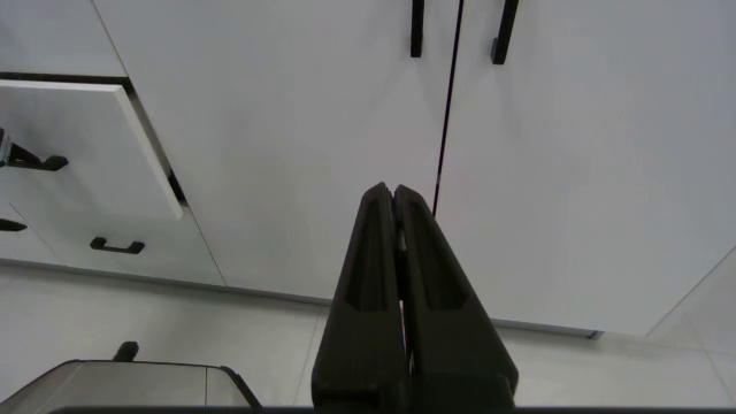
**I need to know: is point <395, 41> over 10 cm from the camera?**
Yes

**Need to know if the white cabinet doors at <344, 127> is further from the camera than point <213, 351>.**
No

